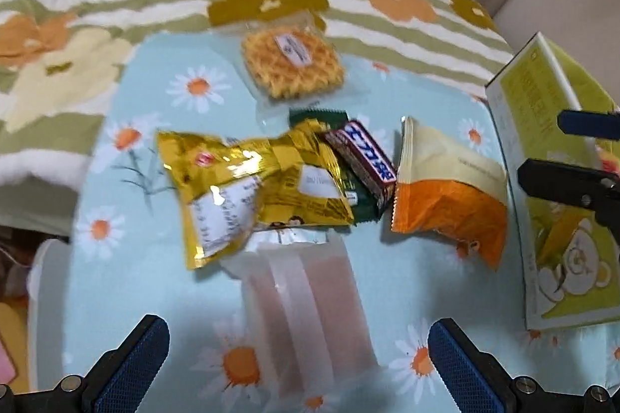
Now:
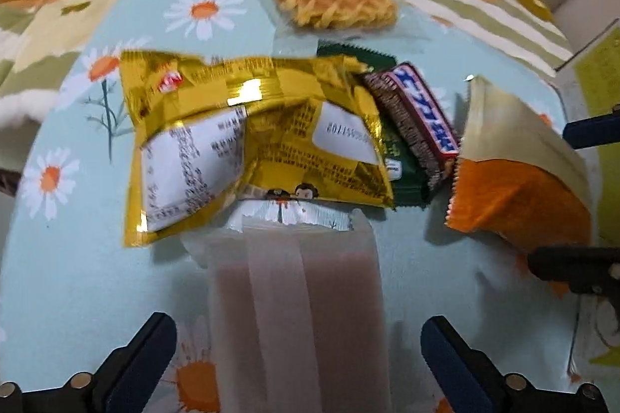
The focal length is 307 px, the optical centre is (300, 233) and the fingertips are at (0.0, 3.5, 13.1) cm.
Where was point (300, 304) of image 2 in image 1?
[307, 295]
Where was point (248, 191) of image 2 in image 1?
[257, 225]
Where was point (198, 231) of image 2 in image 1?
[229, 255]
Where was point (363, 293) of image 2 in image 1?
[343, 282]
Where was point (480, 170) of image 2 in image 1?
[413, 189]
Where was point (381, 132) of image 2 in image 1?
[340, 174]
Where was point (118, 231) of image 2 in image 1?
[174, 261]
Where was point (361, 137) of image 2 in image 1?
[328, 183]
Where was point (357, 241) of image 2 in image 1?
[334, 249]
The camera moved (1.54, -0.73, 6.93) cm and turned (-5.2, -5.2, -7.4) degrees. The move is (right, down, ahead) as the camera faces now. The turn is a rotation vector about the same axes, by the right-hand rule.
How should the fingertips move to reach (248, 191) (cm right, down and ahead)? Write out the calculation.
Match in image 1: (257, 225)
Lens distortion: small
Corrected for the turn = (257, 225) rotated by (5.2, 5.2, 7.4) degrees = (288, 194)
Parallax in x = 288 - 248 = 40 px
Pixels from centre = 288 - 300 = -12 px
Depth = (focal length · move right - pixels from centre · move ahead) / parallax = (307 · 1.54 - (-12) · 6.93) / 40 = (472.78 - (-83.16)) / 40 = 555.94 / 40 = 13.9 cm
Right of the camera = (x - centre x) · depth / focal length = (248 - 300) · 13.9 / 307 = -2.4 cm
Down from the camera = (y - centre y) · depth / focal length = (191 - 233) · 13.9 / 307 = -1.9 cm
From the fingertips = (right, down, depth) - fingertips = (-2.4, -1.9, 13.9) - (0.0, 3.5, 13.1) = (-2.4, -5.4, 0.8) cm
Would closing now pinch that exact spot? no
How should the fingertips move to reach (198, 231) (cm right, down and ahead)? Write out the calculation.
Match in image 1: (229, 255)
Lens distortion: small
Corrected for the turn = (229, 255) rotated by (5.2, 5.2, 7.4) degrees = (257, 220)
Parallax in x = 257 - 198 = 59 px
Pixels from centre = 257 - 300 = -43 px
Depth = (focal length · move right - pixels from centre · move ahead) / parallax = (307 · 1.54 - (-43) · 6.93) / 59 = (472.78 - (-297.99)) / 59 = 770.77 / 59 = 13.1 cm
Right of the camera = (x - centre x) · depth / focal length = (198 - 300) · 13.1 / 307 = -4.4 cm
Down from the camera = (y - centre y) · depth / focal length = (231 - 233) · 13.1 / 307 = -0.1 cm
From the fingertips = (right, down, depth) - fingertips = (-4.4, -0.1, 13.1) - (0.0, 3.5, 13.1) = (-4.4, -3.6, 0.0) cm
Would closing now pinch that exact spot? no
